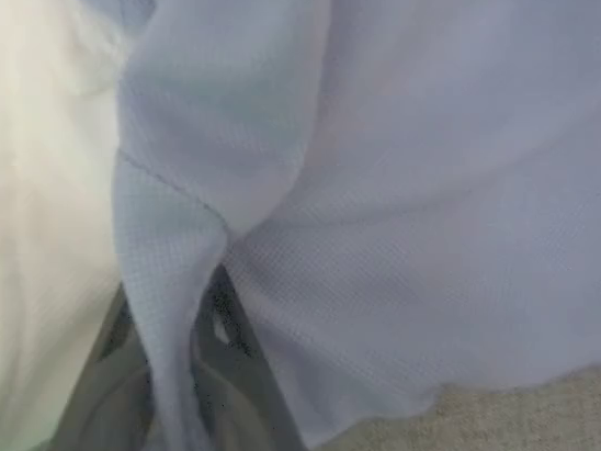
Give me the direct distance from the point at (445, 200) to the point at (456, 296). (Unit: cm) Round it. 2
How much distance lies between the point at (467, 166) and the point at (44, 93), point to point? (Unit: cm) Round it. 9
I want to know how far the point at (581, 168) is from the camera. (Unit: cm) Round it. 14
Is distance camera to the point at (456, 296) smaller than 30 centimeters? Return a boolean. True
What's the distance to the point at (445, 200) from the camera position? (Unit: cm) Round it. 13
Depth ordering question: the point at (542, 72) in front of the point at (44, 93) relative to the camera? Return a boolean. False
